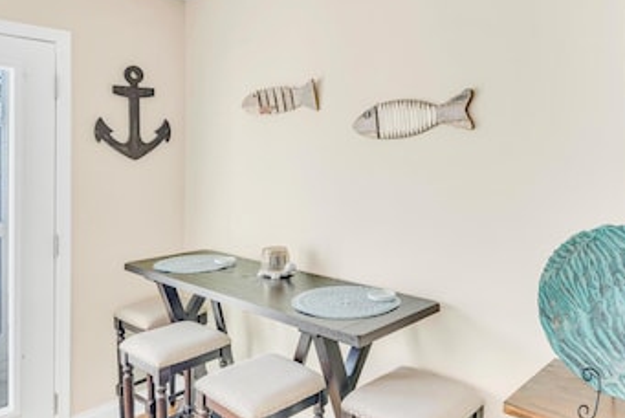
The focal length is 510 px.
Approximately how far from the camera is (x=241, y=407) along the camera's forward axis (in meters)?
1.89

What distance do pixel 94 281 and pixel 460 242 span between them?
206cm

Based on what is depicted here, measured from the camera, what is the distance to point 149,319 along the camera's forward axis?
2.78 m

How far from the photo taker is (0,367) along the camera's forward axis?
2.71m

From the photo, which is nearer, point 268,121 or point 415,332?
point 415,332

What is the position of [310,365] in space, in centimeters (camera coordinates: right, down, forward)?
(0, 73, 250)

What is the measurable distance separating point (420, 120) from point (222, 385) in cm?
125

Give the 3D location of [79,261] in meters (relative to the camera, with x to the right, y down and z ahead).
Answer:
(-1.22, 0.26, 2.89)

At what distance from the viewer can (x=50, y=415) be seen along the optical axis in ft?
9.40

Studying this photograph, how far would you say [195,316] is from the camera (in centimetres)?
288

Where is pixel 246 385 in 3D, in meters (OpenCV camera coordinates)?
(-0.23, 0.64, 1.96)

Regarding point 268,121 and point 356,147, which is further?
point 268,121

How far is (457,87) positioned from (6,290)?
2359mm

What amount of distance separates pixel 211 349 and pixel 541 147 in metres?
1.68

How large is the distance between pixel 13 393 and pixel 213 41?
2082 mm

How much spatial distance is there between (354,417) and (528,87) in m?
1.25

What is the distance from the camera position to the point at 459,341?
1.89 meters

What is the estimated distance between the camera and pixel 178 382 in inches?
124

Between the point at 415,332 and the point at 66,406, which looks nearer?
the point at 415,332

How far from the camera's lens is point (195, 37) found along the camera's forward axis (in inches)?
122

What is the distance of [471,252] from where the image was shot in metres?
1.83

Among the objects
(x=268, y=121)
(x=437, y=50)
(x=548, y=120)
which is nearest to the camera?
(x=548, y=120)

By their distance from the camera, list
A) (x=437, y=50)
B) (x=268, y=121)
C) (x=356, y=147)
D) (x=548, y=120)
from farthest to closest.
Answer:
(x=268, y=121)
(x=356, y=147)
(x=437, y=50)
(x=548, y=120)
